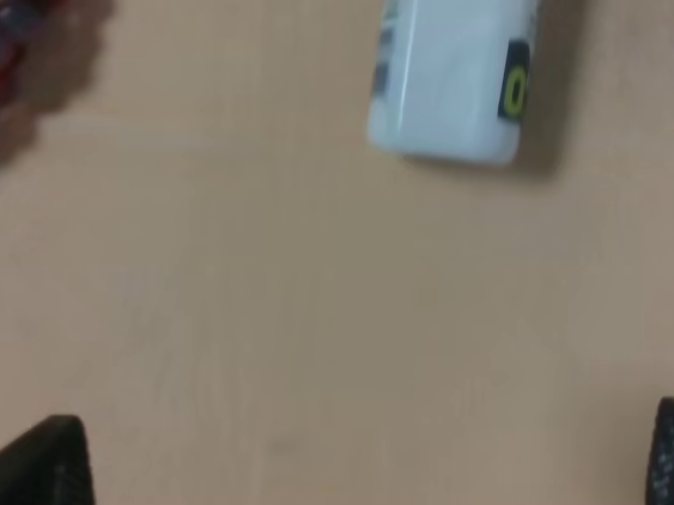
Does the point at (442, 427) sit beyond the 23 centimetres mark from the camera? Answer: yes
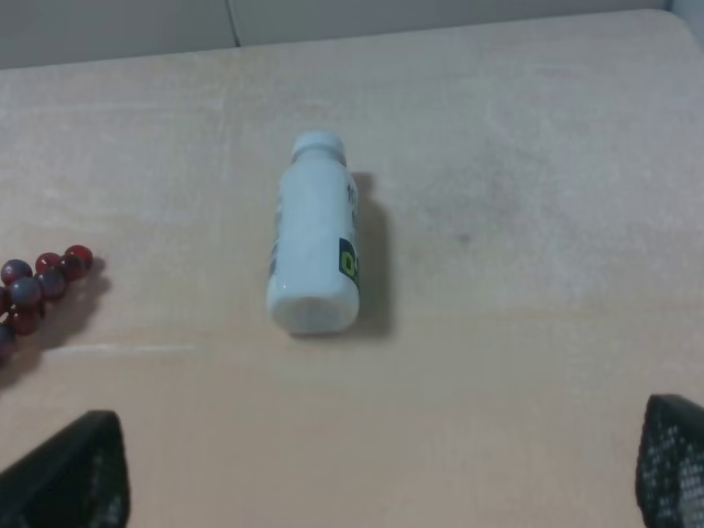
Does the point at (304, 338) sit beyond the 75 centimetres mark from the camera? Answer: no
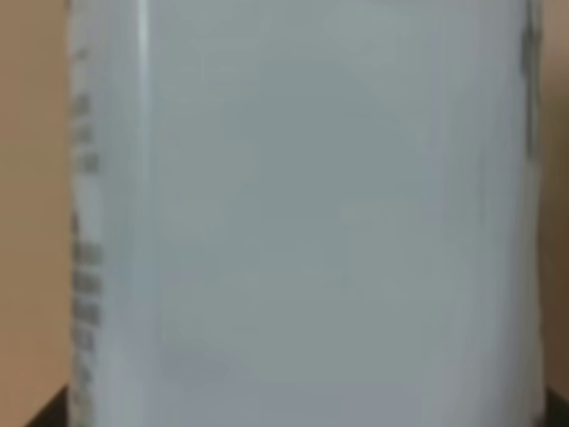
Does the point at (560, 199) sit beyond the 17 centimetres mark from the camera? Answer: yes
